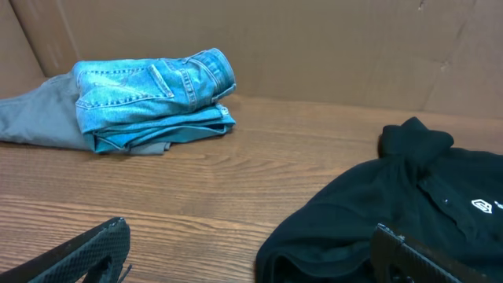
1. Relative to the point where the closed fingertips meet, find the position of the small white logo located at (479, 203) along the camera axes x right, y down, z forward. Give the answer in centimetres.
(30.4, 4.8, 24.2)
